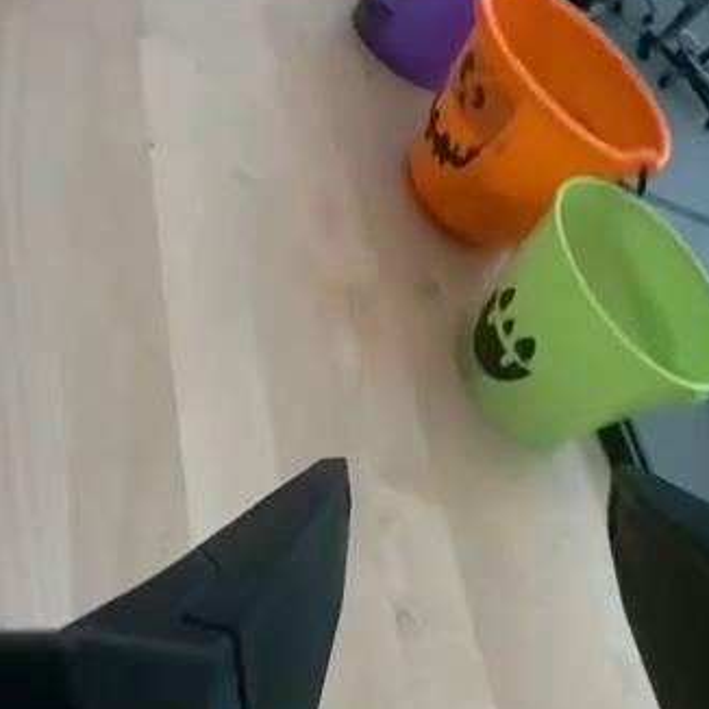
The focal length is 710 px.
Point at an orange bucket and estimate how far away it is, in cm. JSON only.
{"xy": [546, 114], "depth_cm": 41.0}
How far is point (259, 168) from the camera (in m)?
0.44
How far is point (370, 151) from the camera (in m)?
0.52
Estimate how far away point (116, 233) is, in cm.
35.3
